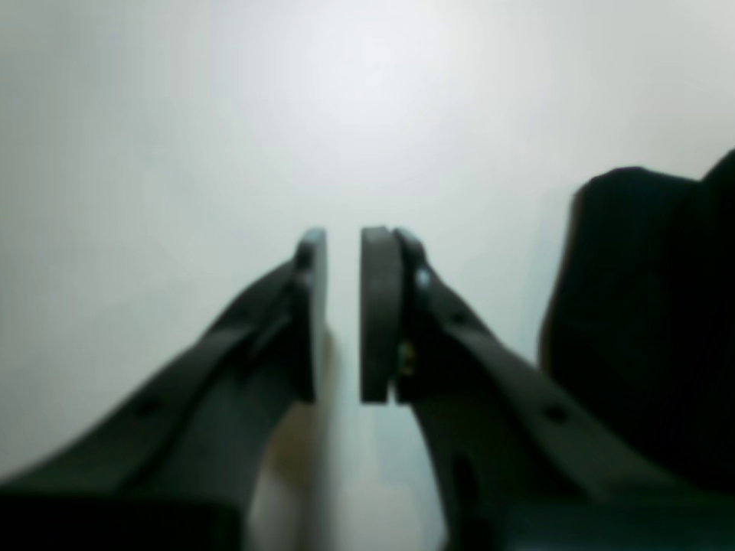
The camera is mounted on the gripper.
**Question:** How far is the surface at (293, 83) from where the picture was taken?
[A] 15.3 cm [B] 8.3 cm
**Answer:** A

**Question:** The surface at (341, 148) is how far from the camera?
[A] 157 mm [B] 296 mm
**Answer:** A

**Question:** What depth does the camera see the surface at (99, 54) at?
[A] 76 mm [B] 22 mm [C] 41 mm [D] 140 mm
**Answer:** D

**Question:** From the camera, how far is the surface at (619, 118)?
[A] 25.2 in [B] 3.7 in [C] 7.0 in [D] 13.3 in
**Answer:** C

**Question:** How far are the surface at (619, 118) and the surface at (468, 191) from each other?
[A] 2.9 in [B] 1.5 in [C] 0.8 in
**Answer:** A

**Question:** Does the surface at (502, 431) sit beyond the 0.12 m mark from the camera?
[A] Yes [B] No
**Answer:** B

